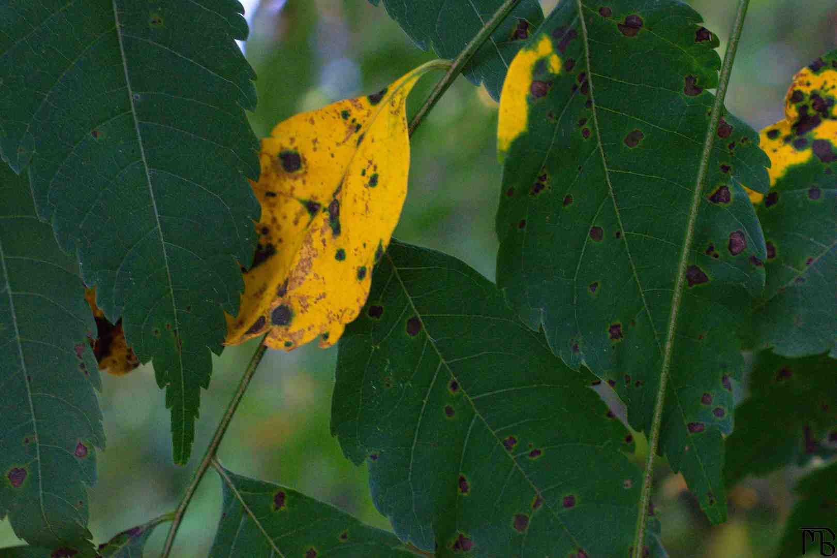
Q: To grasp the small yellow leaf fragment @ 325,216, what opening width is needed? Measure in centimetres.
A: 2.3 centimetres
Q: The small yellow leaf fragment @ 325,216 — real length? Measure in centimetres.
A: 5.0 centimetres
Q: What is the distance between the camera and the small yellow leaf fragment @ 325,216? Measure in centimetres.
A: 17.2 centimetres
